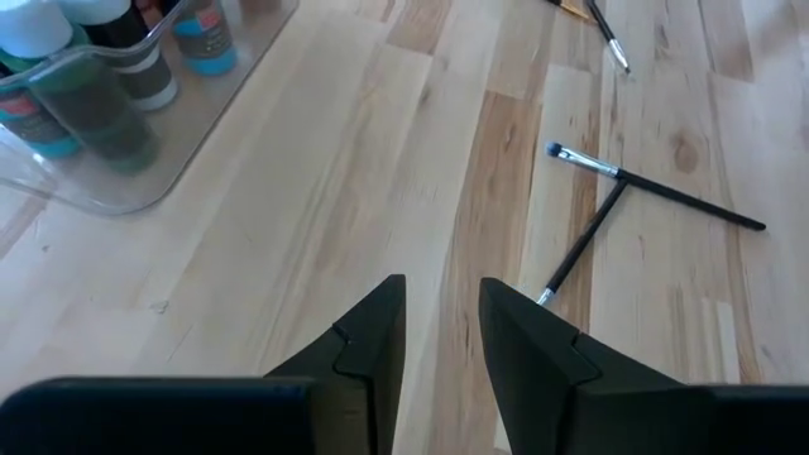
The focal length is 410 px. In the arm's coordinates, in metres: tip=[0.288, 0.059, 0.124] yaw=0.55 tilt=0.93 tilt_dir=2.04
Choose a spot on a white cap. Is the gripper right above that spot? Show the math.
White cap: at (34, 25)
Spot straight below the gripper: (404, 392)
Error right in the picture ≈ -0.157 m
Error up in the picture ≈ 0.111 m
Picture right, in the arm's axes = (cos(yaw), sin(yaw)) = (cos(0.55), sin(0.55)) = (0.853, 0.523)
Picture up, in the arm's axes = (-sin(yaw), cos(yaw)) = (-0.523, 0.853)
Move = error right · picture right + error up · picture up = -0.157 · (0.853, 0.523) + 0.111 · (-0.523, 0.853) = (-0.192, 0.013) m
New position = tip + move = (0.288, 0.059) + (-0.192, 0.013) = (0.096, 0.072) m
Length of the move = √((-0.192)² + 0.013²) = 0.192 m
Lined up (within 0.02 m)? 0.192 ≥ 0.02, so no
